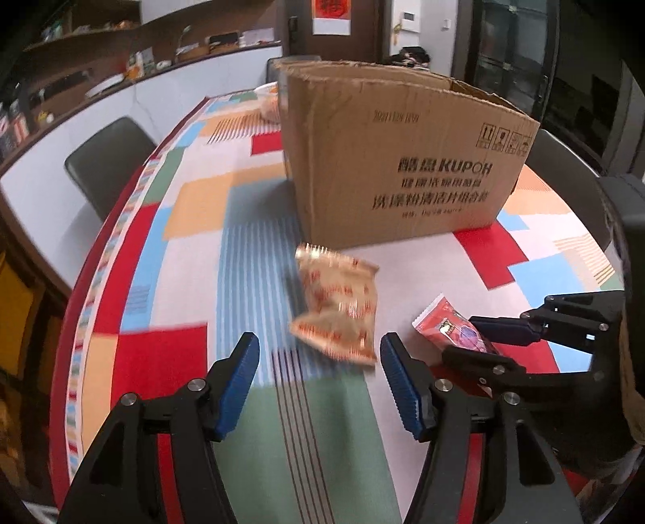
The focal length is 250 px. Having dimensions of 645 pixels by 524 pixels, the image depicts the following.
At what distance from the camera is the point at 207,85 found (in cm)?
129.5

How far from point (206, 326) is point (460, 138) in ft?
0.811

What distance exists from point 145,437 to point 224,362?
1.85 inches

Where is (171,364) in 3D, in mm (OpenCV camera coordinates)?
(-116, 71, 160)

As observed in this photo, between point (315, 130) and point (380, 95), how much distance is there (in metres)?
0.045

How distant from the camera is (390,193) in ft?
0.589

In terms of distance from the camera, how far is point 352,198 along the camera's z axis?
0.581ft

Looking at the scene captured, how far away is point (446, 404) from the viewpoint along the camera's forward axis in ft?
0.211

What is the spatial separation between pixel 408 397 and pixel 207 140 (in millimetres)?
550

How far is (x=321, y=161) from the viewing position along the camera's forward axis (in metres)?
0.147

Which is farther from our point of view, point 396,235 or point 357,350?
point 396,235

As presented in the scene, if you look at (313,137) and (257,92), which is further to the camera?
(257,92)

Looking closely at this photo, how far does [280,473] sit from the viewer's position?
11.7 cm

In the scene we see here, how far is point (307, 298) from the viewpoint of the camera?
166 millimetres

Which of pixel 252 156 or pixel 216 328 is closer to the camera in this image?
pixel 216 328

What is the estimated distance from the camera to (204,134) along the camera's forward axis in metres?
0.455

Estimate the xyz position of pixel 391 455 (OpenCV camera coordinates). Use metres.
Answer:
(0.046, 0.116, 0.123)
